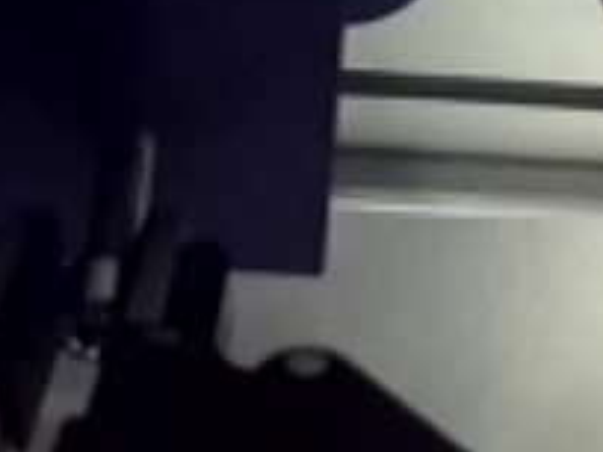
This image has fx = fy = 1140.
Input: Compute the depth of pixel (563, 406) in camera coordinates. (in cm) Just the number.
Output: 38.3
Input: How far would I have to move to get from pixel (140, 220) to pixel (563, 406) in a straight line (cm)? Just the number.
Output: 23.6
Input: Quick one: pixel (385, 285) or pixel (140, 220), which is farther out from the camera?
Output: pixel (385, 285)
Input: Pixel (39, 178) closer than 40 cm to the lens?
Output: yes
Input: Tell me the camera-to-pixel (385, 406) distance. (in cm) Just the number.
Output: 12.4
